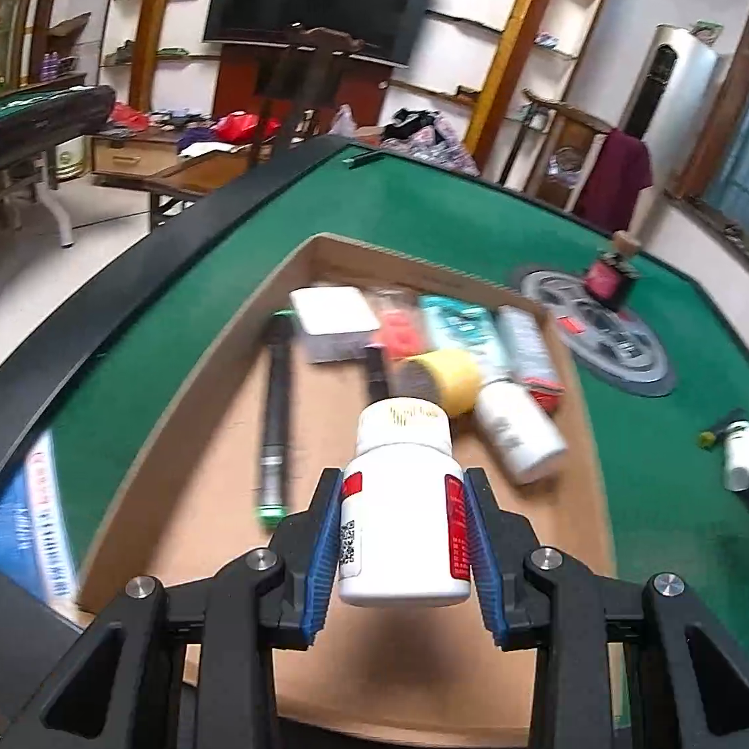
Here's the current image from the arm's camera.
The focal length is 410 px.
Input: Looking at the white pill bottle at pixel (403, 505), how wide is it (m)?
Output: about 0.033 m
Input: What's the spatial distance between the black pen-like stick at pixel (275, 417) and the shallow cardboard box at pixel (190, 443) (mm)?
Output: about 46 mm
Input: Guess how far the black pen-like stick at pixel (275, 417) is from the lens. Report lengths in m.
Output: about 0.204 m
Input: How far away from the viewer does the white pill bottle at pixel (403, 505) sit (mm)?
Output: about 97 mm
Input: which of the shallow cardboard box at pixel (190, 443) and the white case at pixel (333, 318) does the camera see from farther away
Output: the white case
